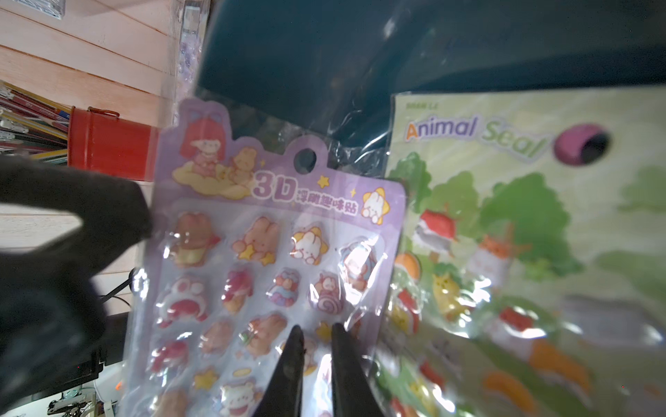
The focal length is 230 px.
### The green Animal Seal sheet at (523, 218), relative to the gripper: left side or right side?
Right

